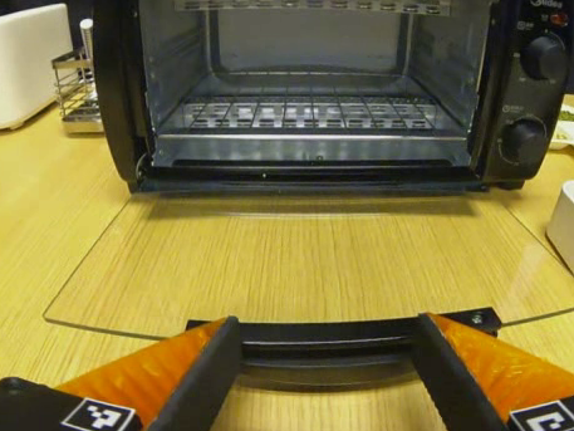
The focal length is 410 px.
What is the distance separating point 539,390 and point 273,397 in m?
0.117

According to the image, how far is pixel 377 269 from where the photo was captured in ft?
0.788

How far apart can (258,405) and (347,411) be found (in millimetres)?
39

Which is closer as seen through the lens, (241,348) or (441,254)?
(241,348)

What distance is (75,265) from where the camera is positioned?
240 millimetres

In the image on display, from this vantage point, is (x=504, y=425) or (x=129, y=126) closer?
(x=504, y=425)

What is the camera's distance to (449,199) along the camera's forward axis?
0.302 metres

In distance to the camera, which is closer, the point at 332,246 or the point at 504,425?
the point at 504,425

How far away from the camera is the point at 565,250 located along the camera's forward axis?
226mm

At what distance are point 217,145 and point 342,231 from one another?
121 mm

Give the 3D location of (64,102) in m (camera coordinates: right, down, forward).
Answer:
(-0.273, -0.140, 0.413)

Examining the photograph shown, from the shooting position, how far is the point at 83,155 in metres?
0.374

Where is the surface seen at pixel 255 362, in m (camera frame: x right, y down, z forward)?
(-0.015, 0.072, 0.162)

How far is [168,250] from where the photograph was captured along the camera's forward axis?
0.258 metres

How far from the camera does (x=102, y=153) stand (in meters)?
0.376

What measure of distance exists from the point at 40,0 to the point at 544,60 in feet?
2.597

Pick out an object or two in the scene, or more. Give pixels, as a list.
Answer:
- oven (327, 72)

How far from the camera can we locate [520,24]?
0.646 ft
